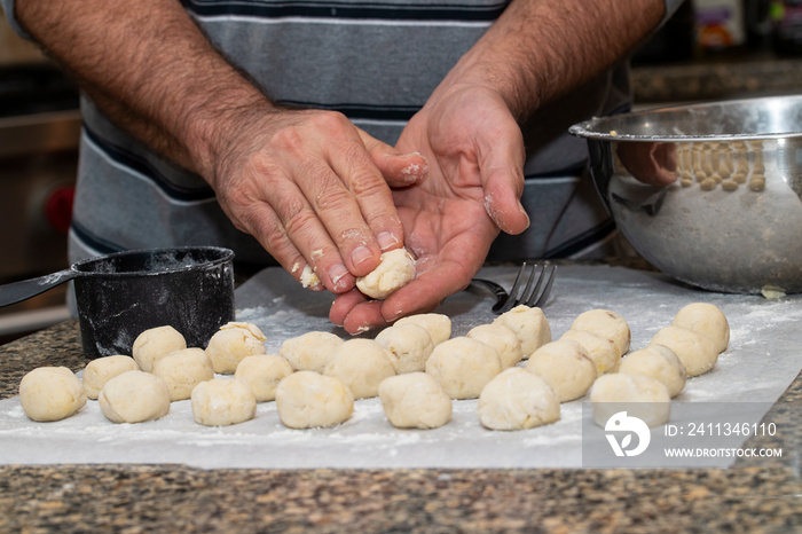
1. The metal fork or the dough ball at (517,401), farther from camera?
The metal fork
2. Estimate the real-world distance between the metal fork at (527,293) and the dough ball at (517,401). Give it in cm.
~22.7cm
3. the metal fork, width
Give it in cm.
~2.8cm
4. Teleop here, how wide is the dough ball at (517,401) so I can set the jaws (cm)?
~4.0cm
